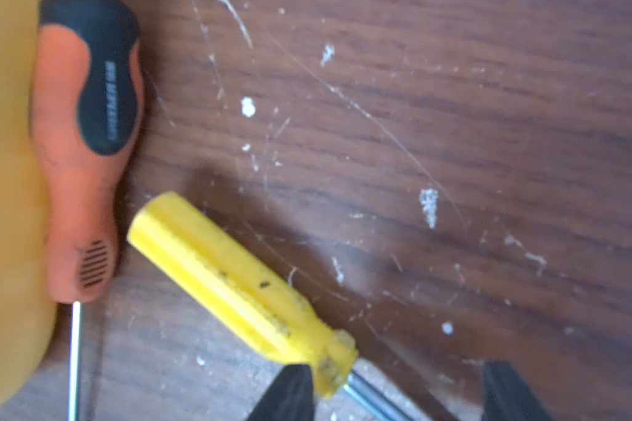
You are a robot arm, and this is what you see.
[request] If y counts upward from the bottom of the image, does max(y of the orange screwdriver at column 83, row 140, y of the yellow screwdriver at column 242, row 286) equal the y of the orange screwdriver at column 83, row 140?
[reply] Yes
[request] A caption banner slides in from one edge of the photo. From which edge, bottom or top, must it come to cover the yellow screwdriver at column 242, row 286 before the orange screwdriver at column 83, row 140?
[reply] Bottom
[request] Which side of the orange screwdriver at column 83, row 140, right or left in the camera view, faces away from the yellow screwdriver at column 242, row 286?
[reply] Left
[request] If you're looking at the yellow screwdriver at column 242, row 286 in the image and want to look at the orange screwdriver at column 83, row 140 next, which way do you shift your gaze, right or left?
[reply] Left
